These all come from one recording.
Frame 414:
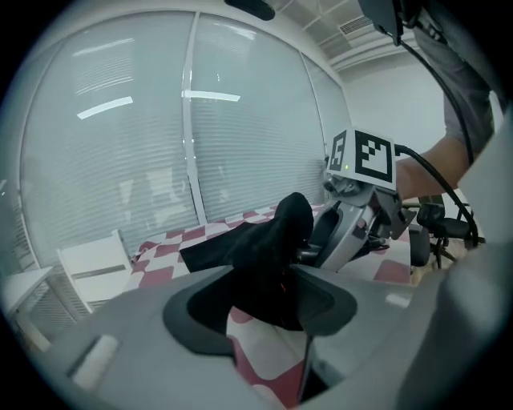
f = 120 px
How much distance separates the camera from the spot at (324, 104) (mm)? 950 mm
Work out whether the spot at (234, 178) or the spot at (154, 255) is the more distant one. the spot at (234, 178)
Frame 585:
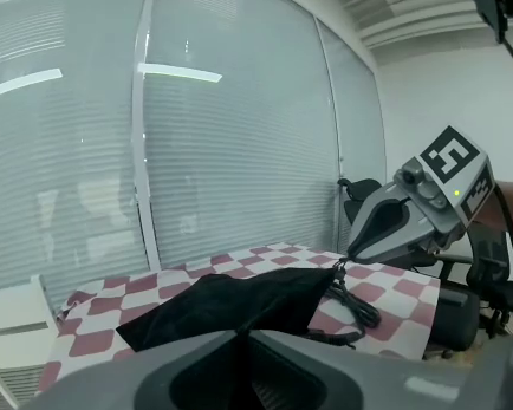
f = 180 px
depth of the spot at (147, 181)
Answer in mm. 480 mm
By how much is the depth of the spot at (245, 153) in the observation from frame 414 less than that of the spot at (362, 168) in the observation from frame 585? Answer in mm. 740 mm
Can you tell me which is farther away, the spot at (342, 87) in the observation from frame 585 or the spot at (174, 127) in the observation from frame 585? the spot at (342, 87) in the observation from frame 585
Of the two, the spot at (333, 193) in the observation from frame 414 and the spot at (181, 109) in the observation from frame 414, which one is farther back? the spot at (181, 109) in the observation from frame 414
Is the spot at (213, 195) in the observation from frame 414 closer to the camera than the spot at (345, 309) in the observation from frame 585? no
